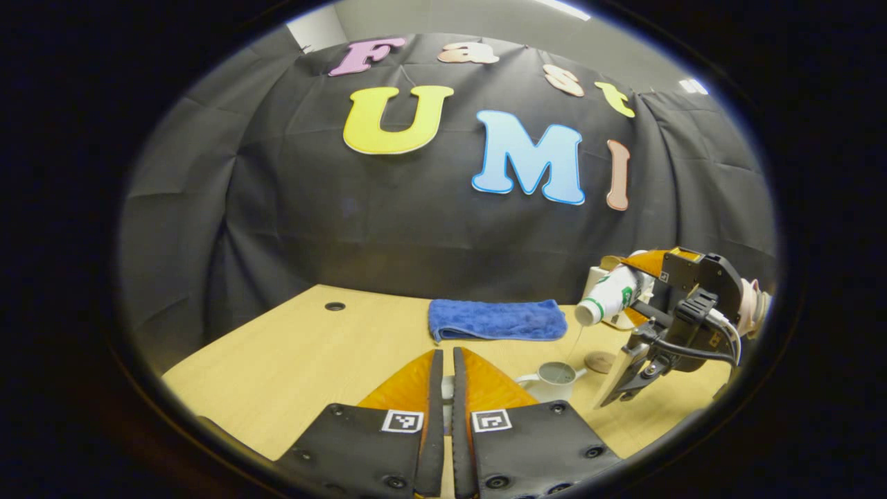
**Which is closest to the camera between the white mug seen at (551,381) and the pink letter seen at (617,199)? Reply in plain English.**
It's the white mug.

